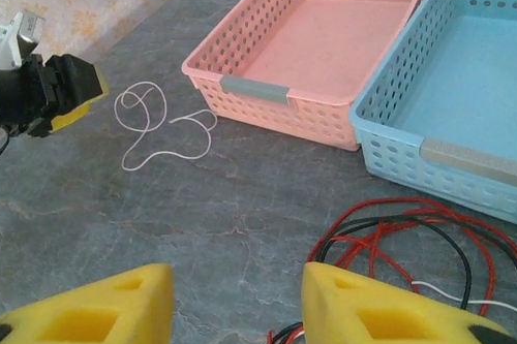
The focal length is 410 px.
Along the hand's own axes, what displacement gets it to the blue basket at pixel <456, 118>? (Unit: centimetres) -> 21.7 to the right / 9.1 down / 29.4 forward
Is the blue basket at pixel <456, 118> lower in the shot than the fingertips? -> No
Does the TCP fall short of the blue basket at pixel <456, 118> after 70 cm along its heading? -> No
